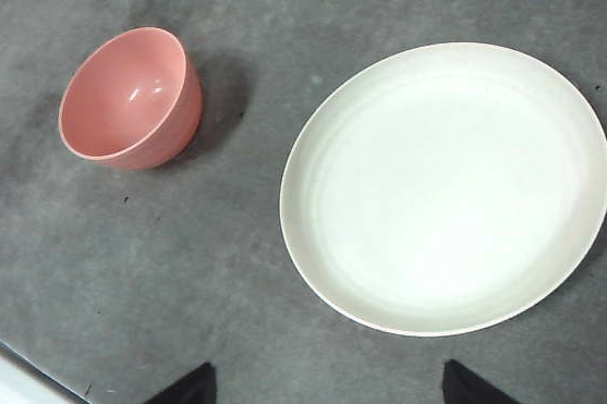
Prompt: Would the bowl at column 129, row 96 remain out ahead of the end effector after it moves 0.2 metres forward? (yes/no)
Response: yes

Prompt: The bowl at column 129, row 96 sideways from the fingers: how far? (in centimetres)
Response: From here, 17.1 centimetres left.

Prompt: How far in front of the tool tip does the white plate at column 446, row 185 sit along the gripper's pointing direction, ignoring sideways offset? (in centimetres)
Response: About 21.5 centimetres.

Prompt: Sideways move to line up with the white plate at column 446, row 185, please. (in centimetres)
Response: About 7.7 centimetres right.

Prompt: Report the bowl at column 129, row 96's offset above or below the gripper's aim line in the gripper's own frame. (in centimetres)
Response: You'd move 5.0 centimetres up.

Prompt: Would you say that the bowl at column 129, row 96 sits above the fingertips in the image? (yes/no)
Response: Yes.

